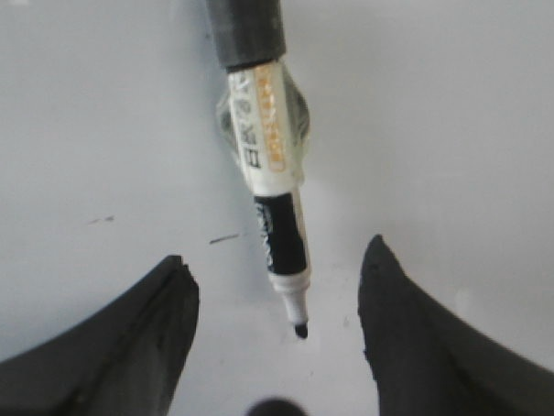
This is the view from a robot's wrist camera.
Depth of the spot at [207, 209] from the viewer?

Looks like 16.4 centimetres.

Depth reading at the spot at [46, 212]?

I'd estimate 16.2 centimetres.

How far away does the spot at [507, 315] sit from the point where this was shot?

Close to 19.0 centimetres.

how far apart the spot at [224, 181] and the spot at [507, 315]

That's roughly 13.0 centimetres.

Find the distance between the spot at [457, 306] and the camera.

18.7 centimetres or so.

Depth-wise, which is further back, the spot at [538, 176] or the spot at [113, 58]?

The spot at [538, 176], it's more distant.

